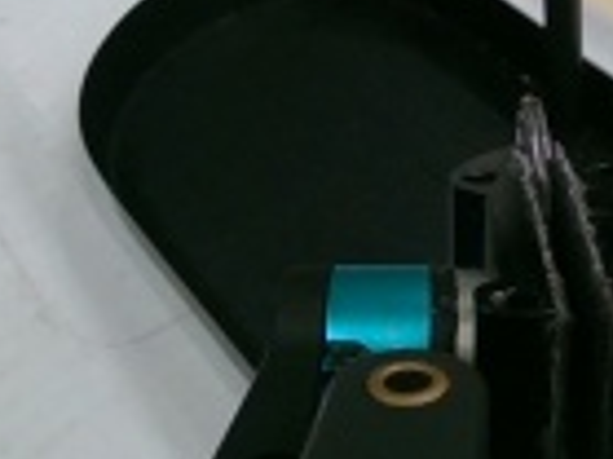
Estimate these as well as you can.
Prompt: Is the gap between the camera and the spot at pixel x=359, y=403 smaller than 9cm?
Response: Yes.

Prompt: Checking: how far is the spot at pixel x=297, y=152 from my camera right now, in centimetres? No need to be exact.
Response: Roughly 36cm from the viewpoint.

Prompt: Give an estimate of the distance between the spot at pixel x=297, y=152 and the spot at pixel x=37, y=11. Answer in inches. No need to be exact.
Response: My estimate is 6in.

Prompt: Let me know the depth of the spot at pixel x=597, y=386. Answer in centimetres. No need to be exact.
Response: Around 8cm.

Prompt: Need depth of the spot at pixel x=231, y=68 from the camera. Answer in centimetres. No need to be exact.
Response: Estimated at 39cm.

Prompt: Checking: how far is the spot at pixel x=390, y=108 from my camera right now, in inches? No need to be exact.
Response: Somewhere near 14in.

